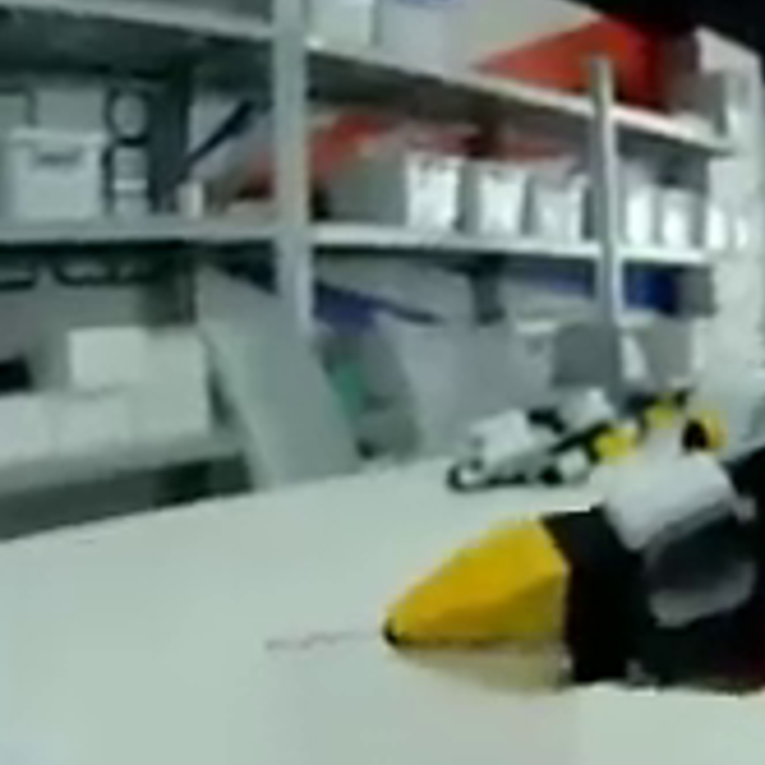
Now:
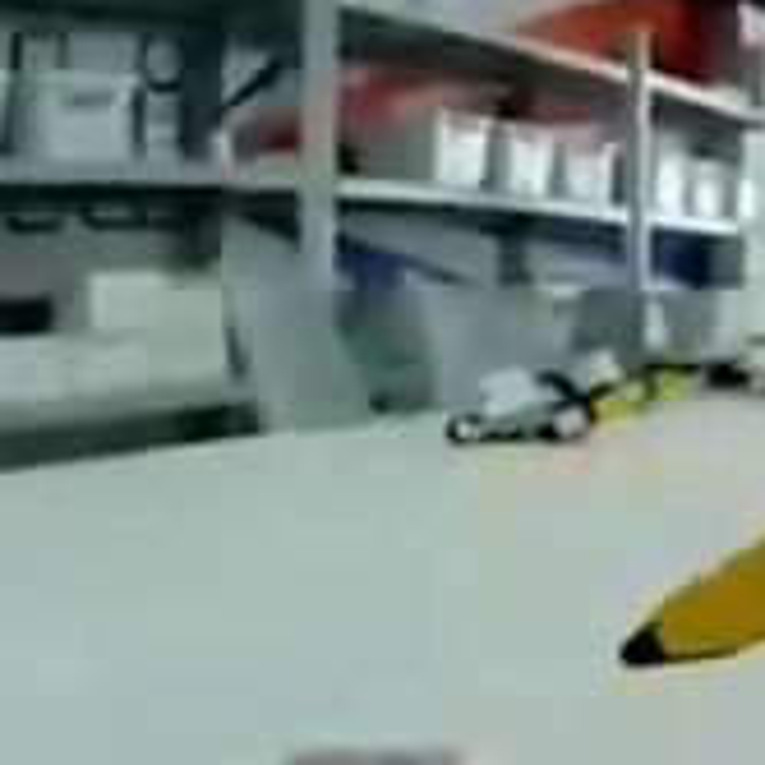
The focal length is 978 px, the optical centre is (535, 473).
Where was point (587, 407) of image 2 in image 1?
[587, 448]
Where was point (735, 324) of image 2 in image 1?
[709, 352]
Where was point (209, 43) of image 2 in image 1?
[175, 96]
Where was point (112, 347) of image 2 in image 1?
[94, 404]
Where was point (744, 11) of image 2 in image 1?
[702, 38]
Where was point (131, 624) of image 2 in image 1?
[165, 699]
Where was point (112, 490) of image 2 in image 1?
[118, 556]
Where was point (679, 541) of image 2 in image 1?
hidden
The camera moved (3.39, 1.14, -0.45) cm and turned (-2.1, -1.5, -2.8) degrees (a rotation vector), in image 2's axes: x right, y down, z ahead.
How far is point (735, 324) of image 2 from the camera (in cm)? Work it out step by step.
Same point in image 1: (709, 352)
Lens distortion: small
Without the rotation = (709, 352) rotated by (2.1, 1.5, 2.8) degrees = (743, 324)
Shift in x = 743 - 735 = 8 px, too small to triangulate
Depth by eye: about 495.2 cm
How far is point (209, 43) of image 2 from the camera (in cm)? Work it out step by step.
Same point in image 1: (175, 96)
Lens distortion: too large to triangulate
Depth by eye: about 277.7 cm
